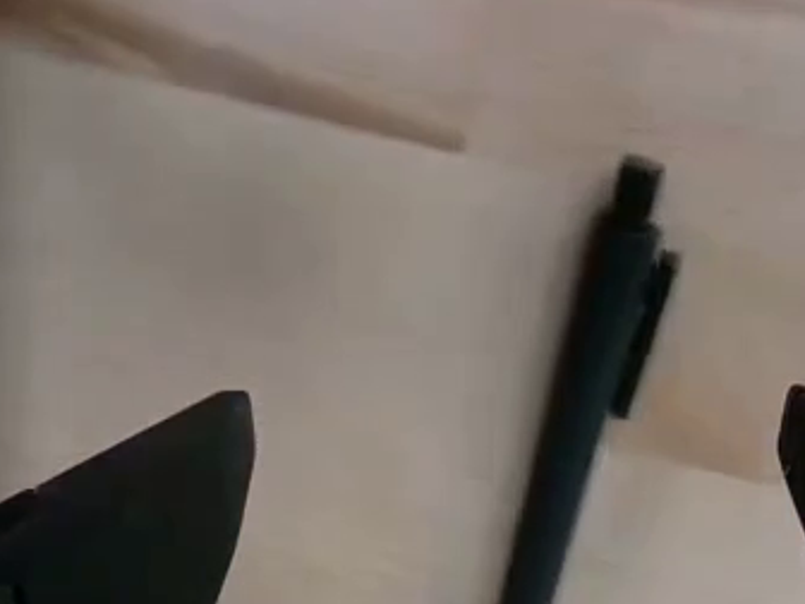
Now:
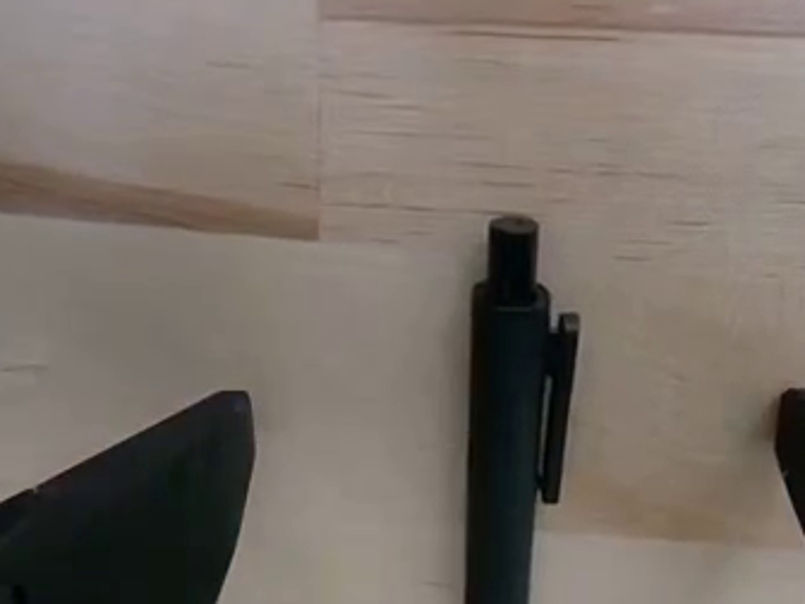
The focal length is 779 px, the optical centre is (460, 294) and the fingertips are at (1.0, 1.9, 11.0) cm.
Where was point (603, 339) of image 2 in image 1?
[698, 275]
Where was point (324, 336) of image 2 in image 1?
[448, 239]
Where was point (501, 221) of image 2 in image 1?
[633, 159]
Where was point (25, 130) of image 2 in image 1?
[215, 14]
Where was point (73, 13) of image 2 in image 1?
out of view
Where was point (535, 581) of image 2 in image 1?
[588, 492]
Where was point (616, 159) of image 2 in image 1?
[743, 119]
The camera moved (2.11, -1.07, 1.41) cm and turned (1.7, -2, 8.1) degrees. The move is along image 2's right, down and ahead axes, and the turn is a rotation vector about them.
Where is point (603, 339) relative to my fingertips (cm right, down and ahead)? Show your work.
Match in image 1: (698, 275)
Lens distortion: small
Corrected for the turn = (698, 275) rotated by (-1.7, 2, -8.1) degrees = (724, 262)
Shift in x = 724 − 603 = 121 px
Pixels from centre = 724 − 460 = 264 px
Depth = (focal length × move right − pixels from centre × move ahead) / shift = (779 × 2.11 − 264 × 1.41) / 121 = (1643.69 − 372.24) / 121 = 1271.45 / 121 = 10.5 cm
Right of the camera = (x − centre x) × depth / focal length = (603 − 460) × 10.5 / 779 = 1.9 cm
Down from the camera = (y − centre y) × depth / focal length = (339 − 294) × 10.5 / 779 = 0.6 cm
Offset = (right, down, depth) − fingertips = (1.9, 0.6, 10.5) − (1.0, 1.9, 11.0) = (0.9, -1.3, -0.5) cm
Would the fingertips close on that exact spot? maybe
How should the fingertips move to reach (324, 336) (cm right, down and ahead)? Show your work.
Match in image 1: (448, 239)
Lens distortion: small
Corrected for the turn = (448, 239) rotated by (-1.7, 2, -8.1) degrees = (469, 262)
Shift in x = 469 − 324 = 145 px
Pixels from centre = 469 − 460 = 9 px
Depth = (focal length × move right − pixels from centre × move ahead) / shift = (779 × 2.11 − 9 × 1.41) / 145 = (1643.69 − 12.69) / 145 = 1631 / 145 = 11.2 cm
Right of the camera = (x − centre x) × depth / focal length = (324 − 460) × 11.2 / 779 = -2.0 cm
Down from the camera = (y − centre y) × depth / focal length = (336 − 294) × 11.2 / 779 = 0.6 cm
Offset = (right, down, depth) − fingertips = (-2.0, 0.6, 11.2) − (1.0, 1.9, 11.0) = (-3.0, -1.3, 0.2) cm
Would the fingertips close on that exact spot? maybe
